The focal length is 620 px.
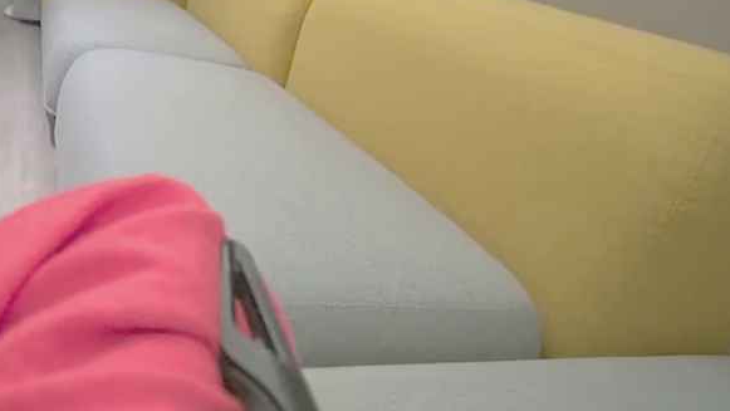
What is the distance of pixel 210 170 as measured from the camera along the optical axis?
91.0 cm

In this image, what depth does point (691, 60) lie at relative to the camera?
3.044 feet

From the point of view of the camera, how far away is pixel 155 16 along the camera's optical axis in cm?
196.6

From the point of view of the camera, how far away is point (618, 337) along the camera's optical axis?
91.5cm

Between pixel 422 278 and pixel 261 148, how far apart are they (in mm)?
372

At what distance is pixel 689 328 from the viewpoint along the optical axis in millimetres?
936

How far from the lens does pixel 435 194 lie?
1.189 m

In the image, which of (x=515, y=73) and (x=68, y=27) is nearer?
(x=515, y=73)

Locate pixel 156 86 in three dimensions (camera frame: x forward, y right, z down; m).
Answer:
(1.253, -0.425, -0.246)

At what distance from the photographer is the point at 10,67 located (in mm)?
2227

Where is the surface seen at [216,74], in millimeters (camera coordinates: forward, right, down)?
(1471, -346, -310)

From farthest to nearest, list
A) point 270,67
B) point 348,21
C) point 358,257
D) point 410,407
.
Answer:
point 270,67 > point 348,21 > point 358,257 > point 410,407

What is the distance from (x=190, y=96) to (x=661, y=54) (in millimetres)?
786

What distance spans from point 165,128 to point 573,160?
0.612 metres

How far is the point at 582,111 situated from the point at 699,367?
34.1cm

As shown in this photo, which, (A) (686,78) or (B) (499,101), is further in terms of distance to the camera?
(B) (499,101)

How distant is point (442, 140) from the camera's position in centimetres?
119.1

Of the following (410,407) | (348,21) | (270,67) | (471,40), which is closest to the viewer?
(410,407)

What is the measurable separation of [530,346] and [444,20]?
63.4cm

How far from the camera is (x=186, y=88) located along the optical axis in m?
1.294

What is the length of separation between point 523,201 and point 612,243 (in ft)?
0.499

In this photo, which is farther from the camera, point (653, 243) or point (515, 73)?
point (515, 73)

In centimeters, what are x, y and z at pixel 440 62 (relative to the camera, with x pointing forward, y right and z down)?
(122.6, 13.4, -26.3)
